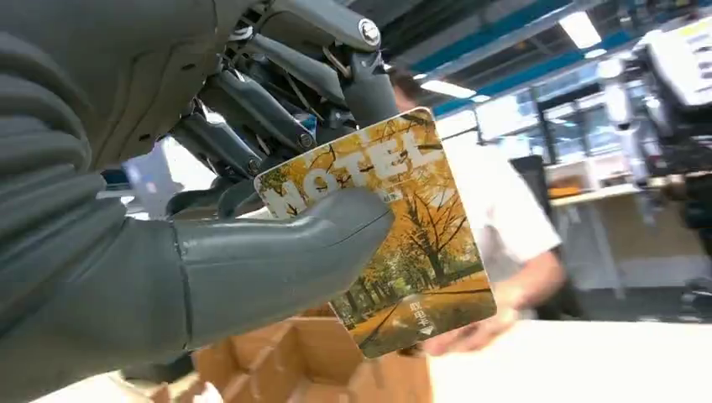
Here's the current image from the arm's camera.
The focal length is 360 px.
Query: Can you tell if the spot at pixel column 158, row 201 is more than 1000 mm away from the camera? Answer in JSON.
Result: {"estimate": false}
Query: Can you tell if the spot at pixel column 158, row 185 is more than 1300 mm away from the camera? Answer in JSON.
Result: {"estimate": false}
